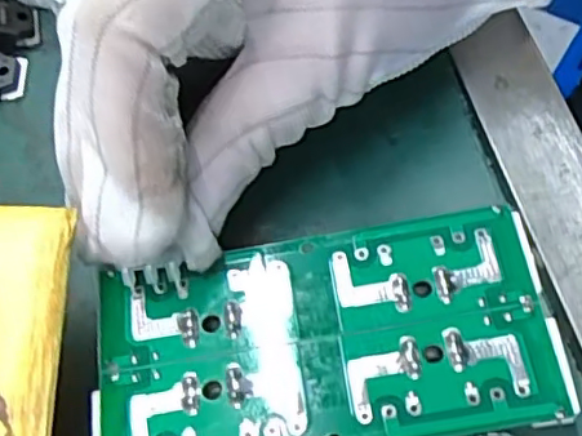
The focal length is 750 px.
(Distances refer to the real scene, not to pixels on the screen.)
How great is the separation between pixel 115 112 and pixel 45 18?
107 millimetres

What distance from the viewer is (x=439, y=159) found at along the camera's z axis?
0.679 feet

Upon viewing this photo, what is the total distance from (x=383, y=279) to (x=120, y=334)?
64 mm

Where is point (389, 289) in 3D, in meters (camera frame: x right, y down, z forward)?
(0.023, 0.017, 0.176)

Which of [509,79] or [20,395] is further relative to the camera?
[509,79]

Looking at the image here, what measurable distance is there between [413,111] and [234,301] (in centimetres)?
7.9

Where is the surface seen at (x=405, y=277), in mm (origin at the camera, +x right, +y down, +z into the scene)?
(27, 14, 177)

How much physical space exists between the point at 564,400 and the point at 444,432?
0.088ft

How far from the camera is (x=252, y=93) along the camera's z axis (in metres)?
0.179

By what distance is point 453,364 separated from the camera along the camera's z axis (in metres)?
0.165

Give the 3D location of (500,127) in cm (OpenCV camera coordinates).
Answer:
(5.8, -2.5, 20.6)

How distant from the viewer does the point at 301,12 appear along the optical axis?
0.170 metres

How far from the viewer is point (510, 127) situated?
0.676 ft

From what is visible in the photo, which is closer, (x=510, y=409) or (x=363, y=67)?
(x=510, y=409)

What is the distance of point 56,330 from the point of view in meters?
0.156

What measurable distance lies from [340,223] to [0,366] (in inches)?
3.69

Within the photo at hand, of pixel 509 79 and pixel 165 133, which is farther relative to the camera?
pixel 509 79

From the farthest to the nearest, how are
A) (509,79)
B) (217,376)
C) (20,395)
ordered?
(509,79), (217,376), (20,395)

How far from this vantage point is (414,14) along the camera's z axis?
0.589 ft

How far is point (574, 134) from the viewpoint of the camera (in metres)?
0.202

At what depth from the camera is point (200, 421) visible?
0.166 m

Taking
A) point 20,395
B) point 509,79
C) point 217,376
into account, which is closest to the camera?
point 20,395

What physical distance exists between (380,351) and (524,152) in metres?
0.072
